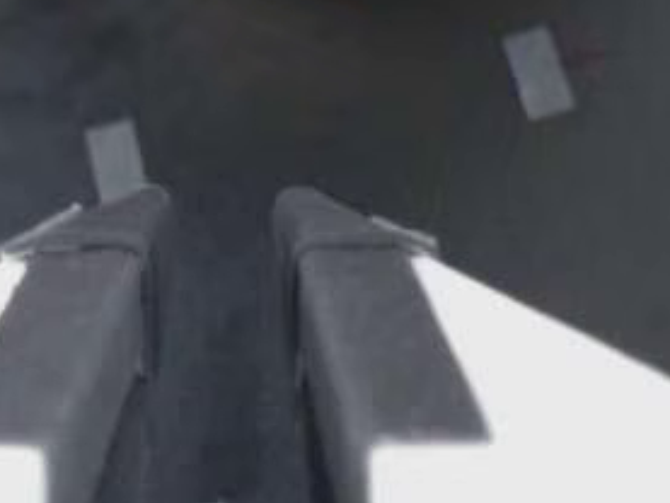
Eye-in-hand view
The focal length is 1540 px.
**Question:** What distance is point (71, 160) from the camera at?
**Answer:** 31.3cm.

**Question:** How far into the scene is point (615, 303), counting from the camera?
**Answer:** 31.1cm.

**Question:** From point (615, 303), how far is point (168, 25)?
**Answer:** 10.8cm.

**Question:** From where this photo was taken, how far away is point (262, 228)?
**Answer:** 31.2cm.

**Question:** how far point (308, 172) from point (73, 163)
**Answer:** 4.8cm.

